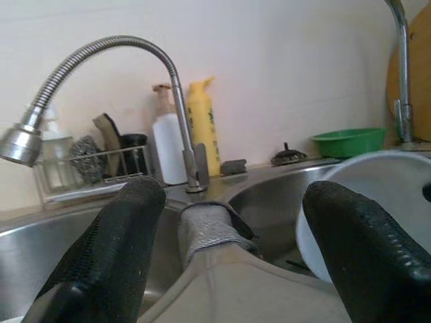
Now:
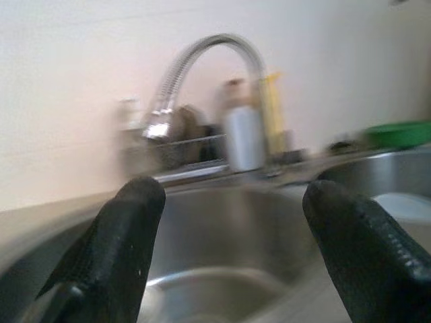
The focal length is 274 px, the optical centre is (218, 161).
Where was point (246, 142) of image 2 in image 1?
[171, 154]
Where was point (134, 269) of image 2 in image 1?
on the gripper
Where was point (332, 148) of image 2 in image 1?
[274, 158]
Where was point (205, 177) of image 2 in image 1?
hidden
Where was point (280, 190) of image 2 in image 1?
[187, 211]
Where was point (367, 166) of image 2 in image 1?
[307, 179]
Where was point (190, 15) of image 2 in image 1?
[112, 16]
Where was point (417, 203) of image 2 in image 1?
hidden
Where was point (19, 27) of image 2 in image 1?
out of view
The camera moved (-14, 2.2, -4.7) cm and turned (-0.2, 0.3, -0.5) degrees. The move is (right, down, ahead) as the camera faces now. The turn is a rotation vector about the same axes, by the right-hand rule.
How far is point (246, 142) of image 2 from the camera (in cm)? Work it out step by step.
In image 1: (171, 154)
Lens distortion: small
With the camera's turn undone = (171, 154) rotated by (0.2, -0.3, 0.5) degrees = (170, 153)
Shift in x = 170 − 246 = -76 px
Pixels from centre = 170 − 218 = -48 px
Depth = (focal length × move right − pixels from centre × move ahead) / shift = (274 × (-14) − (-48) × (-4.7)) / (-76) = (-3836 − 225.6) / (-76) = -4061.6 / (-76) = 53.4 cm
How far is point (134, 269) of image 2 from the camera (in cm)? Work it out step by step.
In image 1: it moves with the camera, so can't triangulate
Depth ≈ 7.0 cm
